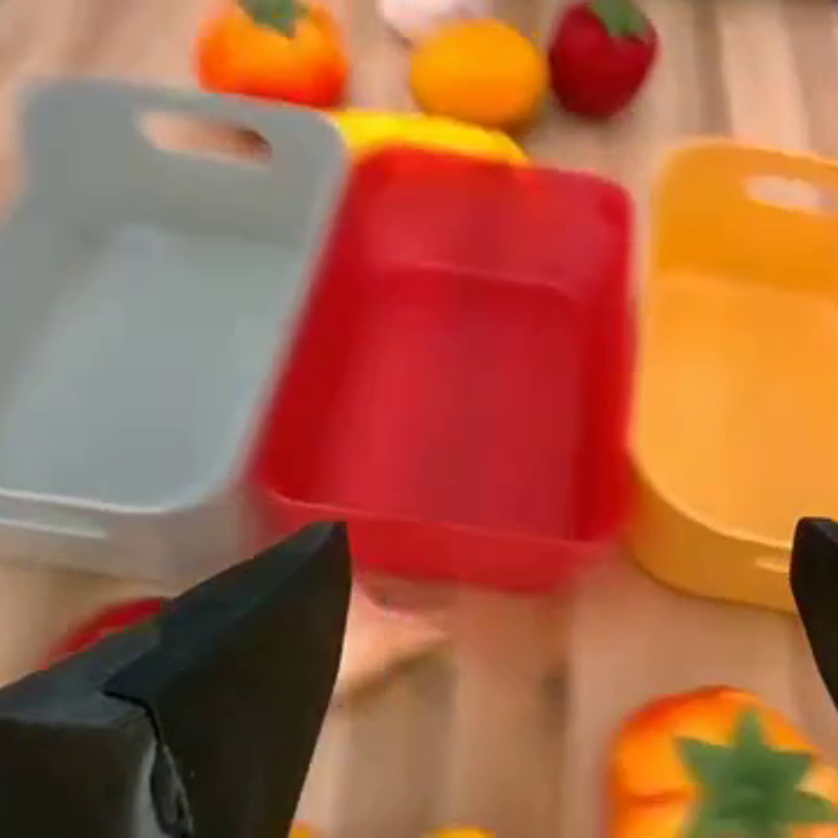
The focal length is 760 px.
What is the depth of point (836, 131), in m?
0.494
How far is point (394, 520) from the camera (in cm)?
24.0
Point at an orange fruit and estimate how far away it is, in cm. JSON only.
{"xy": [478, 73], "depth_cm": 41.3}
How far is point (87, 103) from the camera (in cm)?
32.1
